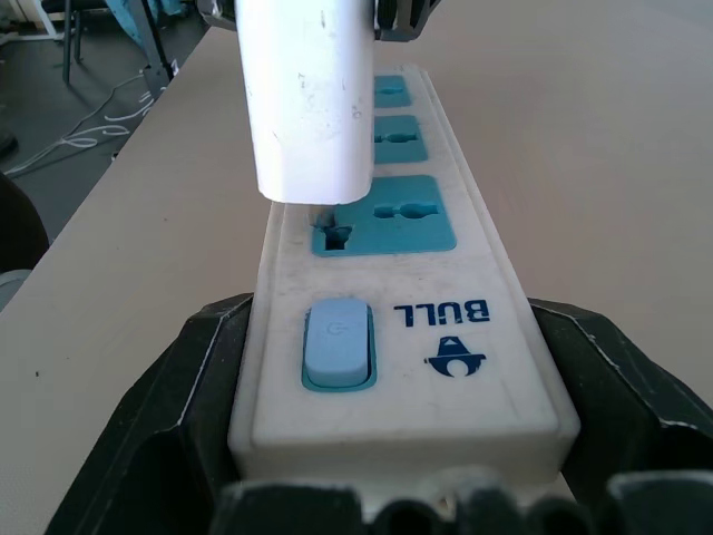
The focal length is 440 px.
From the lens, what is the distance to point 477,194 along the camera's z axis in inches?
4.49

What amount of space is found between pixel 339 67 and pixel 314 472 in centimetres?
6.5

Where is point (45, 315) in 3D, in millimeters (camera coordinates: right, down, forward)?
(-109, 17, 156)

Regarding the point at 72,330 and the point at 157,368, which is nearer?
the point at 157,368

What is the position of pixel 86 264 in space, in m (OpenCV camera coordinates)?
(-0.106, -0.001, 0.175)

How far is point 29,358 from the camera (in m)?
0.142

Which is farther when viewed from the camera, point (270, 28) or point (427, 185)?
point (427, 185)

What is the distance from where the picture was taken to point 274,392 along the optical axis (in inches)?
2.82

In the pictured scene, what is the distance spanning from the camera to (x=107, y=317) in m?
0.154

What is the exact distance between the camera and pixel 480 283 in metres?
0.089

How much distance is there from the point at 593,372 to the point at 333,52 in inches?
2.57

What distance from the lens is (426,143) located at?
13.4cm

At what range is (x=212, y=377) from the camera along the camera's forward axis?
66 mm

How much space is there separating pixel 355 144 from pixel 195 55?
1.104ft

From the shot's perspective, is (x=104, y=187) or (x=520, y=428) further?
(x=104, y=187)

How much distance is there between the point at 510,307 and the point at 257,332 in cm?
4.8

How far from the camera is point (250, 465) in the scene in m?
0.067

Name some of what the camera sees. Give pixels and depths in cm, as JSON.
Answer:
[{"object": "long white plastic power strip", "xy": [383, 333], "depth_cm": 8.1}, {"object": "pale blue rocker switch", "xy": [335, 341], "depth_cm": 7.6}]
